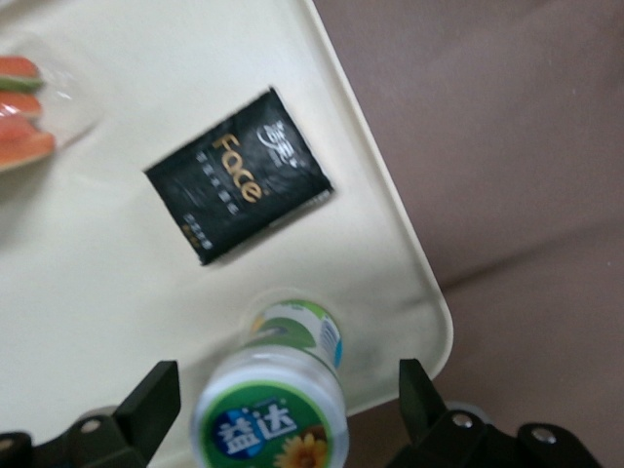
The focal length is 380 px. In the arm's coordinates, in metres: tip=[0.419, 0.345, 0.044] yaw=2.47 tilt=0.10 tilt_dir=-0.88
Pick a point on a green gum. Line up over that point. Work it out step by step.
Green gum: at (274, 414)
Where the gripper would land: (292, 363)
Gap right in the image ≈ 0.000 m
Gap up in the image ≈ -0.001 m
Image right, in the arm's axes = (cos(yaw), sin(yaw)) = (cos(2.47), sin(2.47)) = (-0.783, 0.622)
Image up, in the arm's axes = (-sin(yaw), cos(yaw)) = (-0.622, -0.783)
Move = gap right × image right + gap up × image up = 0.000 × (-0.783, 0.622) + (-0.001) × (-0.622, -0.783) = (0.001, 0.001) m
Target = tip + move = (0.419, 0.345) + (0.001, 0.001) = (0.420, 0.346) m
Length of the move = √(0.001² + 0.001²) = 0.001 m
Lined up before moving (within 0.02 m)? 0.001 < 0.02, so yes
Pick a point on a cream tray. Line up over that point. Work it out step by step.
Cream tray: at (116, 293)
Where the gripper would land: (292, 363)
Gap right in the image ≈ -0.108 m
Gap up in the image ≈ 0.015 m
Image right, in the arm's axes = (cos(yaw), sin(yaw)) = (cos(2.47), sin(2.47)) = (-0.783, 0.622)
Image up, in the arm's axes = (-sin(yaw), cos(yaw)) = (-0.622, -0.783)
Move = gap right × image right + gap up × image up = -0.108 × (-0.783, 0.622) + 0.015 × (-0.622, -0.783) = (0.075, -0.079) m
Target = tip + move = (0.419, 0.345) + (0.075, -0.079) = (0.494, 0.266) m
Length of the move = √(0.075² + (-0.079)²) = 0.109 m
Lined up before moving (within 0.02 m)? 0.109 ≥ 0.02, so no
